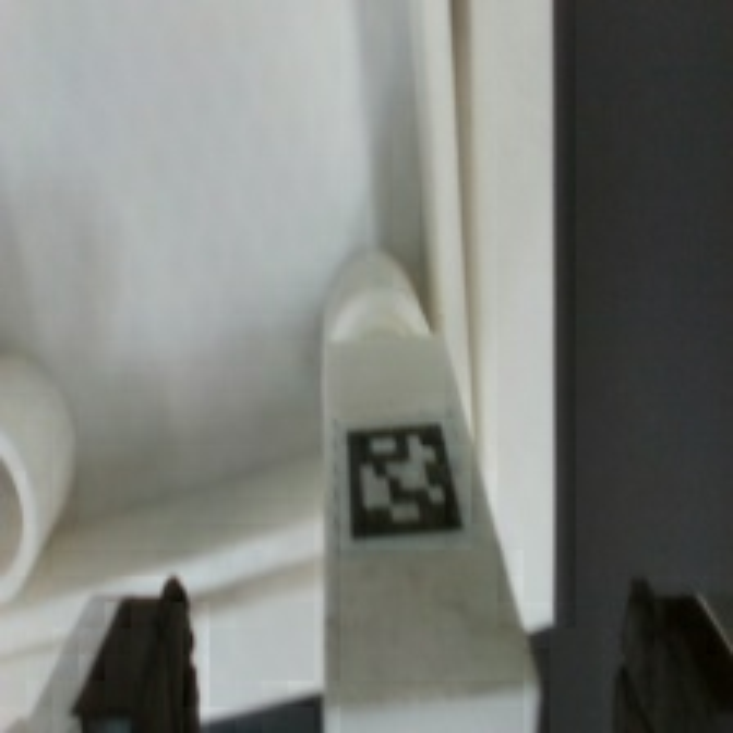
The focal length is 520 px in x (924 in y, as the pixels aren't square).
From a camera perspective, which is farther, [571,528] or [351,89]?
[571,528]

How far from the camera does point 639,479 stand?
0.187 meters

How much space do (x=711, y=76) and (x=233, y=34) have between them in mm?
149

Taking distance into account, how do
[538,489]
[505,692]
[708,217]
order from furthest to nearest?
[708,217] > [538,489] > [505,692]

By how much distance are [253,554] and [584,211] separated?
0.121 meters

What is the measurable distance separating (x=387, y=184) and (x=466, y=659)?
102 mm

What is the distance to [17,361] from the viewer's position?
0.536 ft

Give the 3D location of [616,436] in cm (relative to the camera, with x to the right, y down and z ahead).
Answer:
(8.7, 1.5, 18.3)

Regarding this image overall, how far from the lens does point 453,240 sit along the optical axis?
0.139 meters

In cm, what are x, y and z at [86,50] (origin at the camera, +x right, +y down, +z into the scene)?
(-8.3, -5.0, 15.0)

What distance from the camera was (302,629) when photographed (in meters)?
0.155

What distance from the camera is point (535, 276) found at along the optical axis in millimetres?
141

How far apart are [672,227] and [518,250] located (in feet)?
0.224

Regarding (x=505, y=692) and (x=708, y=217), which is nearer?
(x=505, y=692)

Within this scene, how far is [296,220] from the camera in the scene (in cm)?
16.2

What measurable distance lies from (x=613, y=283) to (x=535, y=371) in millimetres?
48

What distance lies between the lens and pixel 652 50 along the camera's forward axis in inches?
6.34

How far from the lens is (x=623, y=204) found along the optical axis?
169 mm

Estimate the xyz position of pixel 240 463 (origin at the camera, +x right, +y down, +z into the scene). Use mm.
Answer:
(-44, 19, 174)

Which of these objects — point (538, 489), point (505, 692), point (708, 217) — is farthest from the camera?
point (708, 217)

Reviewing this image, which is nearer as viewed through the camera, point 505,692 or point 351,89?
point 505,692

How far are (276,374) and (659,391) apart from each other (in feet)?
0.435

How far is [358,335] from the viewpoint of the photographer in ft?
0.462
